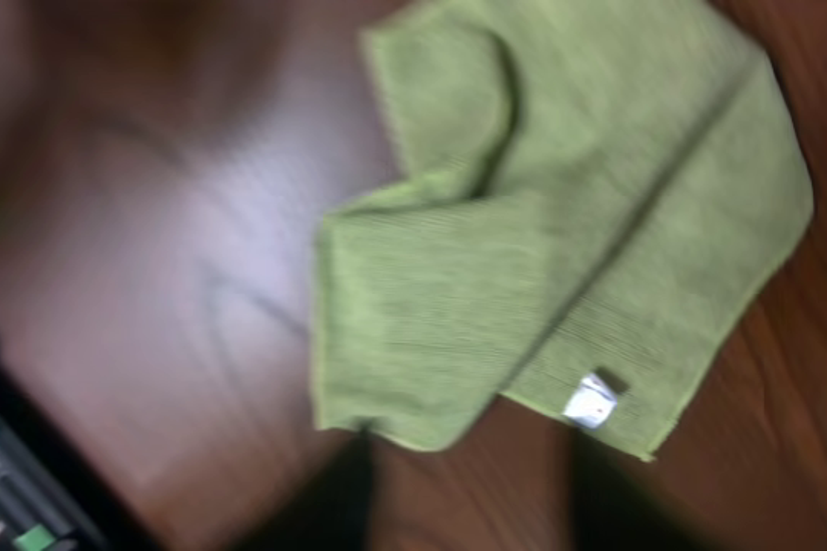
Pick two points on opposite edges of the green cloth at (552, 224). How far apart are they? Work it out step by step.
True size ≈ 24.6 cm
Edges: (329, 215), (800, 234)
Size in the image = √((800 - 329)² + (234 - 215)²) = 471 px
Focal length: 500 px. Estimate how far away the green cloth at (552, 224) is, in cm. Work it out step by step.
Depth = focal length · true size / size in the image = 500 · 24.6 / 471 = 26.1 cm
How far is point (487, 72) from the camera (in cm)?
24.6
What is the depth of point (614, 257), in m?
0.262
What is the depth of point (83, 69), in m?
0.270
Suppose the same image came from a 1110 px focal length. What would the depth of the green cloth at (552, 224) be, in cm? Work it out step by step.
Depth = focal length · true size / size in the image = 1110 · 24.6 / 471 = 58.0 cm
